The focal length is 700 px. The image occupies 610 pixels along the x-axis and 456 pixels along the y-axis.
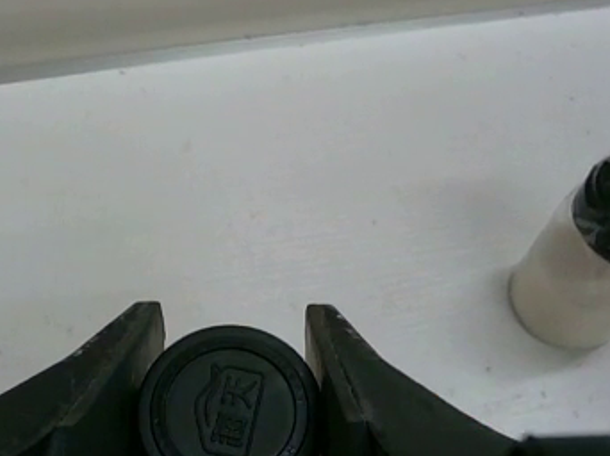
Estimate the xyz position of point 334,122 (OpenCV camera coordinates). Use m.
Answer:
(0.020, -0.072, 0.480)

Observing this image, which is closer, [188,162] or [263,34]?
[188,162]

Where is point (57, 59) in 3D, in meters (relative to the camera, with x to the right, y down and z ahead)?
(-0.180, -0.123, 0.495)

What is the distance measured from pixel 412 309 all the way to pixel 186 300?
5.18 inches

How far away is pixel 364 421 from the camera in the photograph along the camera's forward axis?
8.3cm

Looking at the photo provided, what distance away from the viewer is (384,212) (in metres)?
0.444

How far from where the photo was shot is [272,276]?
412 mm

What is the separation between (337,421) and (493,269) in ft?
1.159

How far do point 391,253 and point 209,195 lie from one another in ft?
0.391

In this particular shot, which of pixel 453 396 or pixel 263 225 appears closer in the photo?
pixel 453 396

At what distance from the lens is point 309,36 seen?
1.722ft

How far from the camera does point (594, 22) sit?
560 mm

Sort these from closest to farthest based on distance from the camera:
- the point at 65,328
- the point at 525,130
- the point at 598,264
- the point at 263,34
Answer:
the point at 598,264 → the point at 65,328 → the point at 525,130 → the point at 263,34

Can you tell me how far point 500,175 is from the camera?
46.8cm

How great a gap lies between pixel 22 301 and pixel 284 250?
0.156 m

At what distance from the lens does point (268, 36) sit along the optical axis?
52.4 cm

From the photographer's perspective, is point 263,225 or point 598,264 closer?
point 598,264

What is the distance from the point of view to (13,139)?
0.450 meters

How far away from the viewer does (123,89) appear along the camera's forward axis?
48.0cm

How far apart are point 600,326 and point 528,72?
220mm

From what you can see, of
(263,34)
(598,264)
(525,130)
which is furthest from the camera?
(263,34)

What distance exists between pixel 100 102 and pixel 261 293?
0.183m

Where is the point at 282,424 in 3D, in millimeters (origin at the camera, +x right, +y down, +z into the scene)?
(-4, 32, 111)
